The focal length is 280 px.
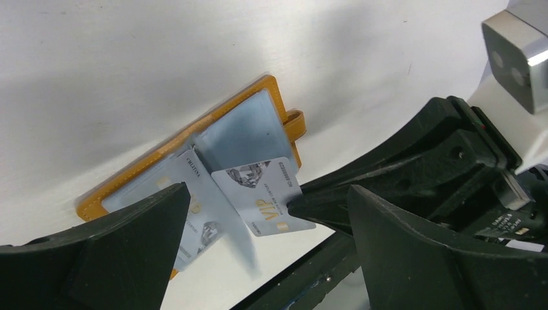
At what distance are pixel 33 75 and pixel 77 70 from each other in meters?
0.018

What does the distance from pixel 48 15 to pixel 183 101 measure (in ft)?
0.249

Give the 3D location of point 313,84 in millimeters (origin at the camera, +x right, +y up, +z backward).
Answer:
(32, 68, -255)

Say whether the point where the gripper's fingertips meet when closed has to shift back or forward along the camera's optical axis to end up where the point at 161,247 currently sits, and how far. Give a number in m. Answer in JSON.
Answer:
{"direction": "back", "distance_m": 0.035}

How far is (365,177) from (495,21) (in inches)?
4.19

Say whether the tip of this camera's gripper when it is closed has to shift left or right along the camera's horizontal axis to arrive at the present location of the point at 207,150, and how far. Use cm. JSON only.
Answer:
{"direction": "left", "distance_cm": 4.6}

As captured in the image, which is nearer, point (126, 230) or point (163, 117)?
point (126, 230)

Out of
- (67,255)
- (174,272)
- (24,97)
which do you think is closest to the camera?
(67,255)

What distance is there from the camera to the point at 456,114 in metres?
0.164

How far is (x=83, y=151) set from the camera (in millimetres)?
157

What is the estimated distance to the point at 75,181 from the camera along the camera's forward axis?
16.1 cm

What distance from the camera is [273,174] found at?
0.191 meters

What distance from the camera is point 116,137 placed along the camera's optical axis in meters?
0.166

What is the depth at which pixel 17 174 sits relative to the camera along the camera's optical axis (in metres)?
0.142

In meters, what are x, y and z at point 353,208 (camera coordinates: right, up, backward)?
(0.037, -0.025, -0.138)

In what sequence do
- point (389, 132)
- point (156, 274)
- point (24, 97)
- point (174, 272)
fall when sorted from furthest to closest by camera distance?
point (389, 132), point (174, 272), point (24, 97), point (156, 274)

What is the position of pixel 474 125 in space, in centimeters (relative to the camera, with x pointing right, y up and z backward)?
(11.1, 1.9, -15.8)

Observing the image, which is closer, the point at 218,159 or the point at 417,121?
the point at 417,121

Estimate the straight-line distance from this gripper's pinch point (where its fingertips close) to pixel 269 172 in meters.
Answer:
0.041

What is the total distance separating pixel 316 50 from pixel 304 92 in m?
0.037

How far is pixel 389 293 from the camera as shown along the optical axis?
0.093 m

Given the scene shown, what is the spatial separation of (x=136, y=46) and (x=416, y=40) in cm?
32.1

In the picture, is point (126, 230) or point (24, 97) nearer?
point (126, 230)

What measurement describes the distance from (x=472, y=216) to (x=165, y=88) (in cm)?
19.9

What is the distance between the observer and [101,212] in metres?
0.174

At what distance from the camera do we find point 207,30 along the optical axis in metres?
0.175

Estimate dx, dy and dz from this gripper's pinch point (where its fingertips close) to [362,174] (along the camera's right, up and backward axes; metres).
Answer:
(0.062, 0.005, -0.040)
